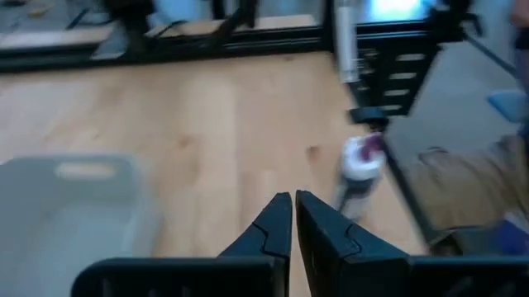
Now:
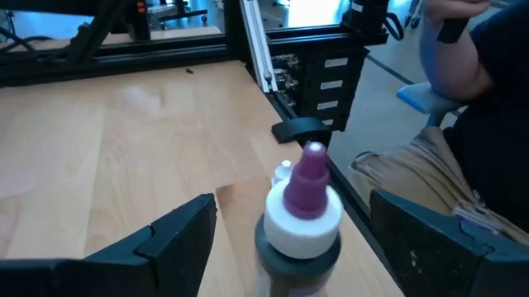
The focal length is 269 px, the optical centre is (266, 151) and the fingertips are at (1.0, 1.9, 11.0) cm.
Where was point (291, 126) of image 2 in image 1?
[362, 112]
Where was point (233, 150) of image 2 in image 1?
[318, 124]
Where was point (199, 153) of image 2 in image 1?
[295, 123]
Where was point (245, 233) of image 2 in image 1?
[324, 173]
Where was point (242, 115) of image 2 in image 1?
[325, 98]
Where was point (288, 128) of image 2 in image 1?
[359, 113]
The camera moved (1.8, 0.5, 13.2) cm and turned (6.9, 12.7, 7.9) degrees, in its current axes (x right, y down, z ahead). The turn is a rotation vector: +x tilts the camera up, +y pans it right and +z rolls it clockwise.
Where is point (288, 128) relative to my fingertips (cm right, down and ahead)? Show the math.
Same point in image 1: (359, 113)
Lens distortion: small
Corrected for the turn = (359, 113) rotated by (-6.9, -12.7, -7.9) degrees = (292, 139)
Disparity in y = 139 - 128 = 11 px
Pixels from centre = 139 - 151 = -12 px
Depth = (focal length × move down - pixels from centre × move ahead) / disparity = (269 × 0.5 - (-12) × 13.2) / 11 = (134.5 - (-158.4)) / 11 = 292.9 / 11 = 26.6 cm
Right of the camera = (x - centre x) × depth / focal length = (288 - 266) × 26.6 / 269 = 2.2 cm
Down from the camera = (y - centre y) × depth / focal length = (128 - 151) × 26.6 / 269 = -2.3 cm
Offset = (right, down, depth) - fingertips = (2.2, -2.3, 26.6) - (1.0, 1.9, 11.0) = (1.2, -4.2, 15.6) cm
Would closing now pinch that exact spot? no
